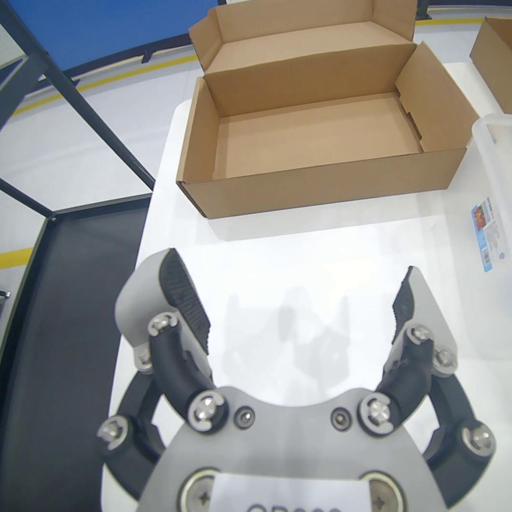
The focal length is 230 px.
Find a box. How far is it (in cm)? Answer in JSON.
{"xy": [316, 102], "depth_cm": 35.9}
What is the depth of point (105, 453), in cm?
6.1
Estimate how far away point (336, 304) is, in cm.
23.3
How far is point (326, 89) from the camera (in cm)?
34.6
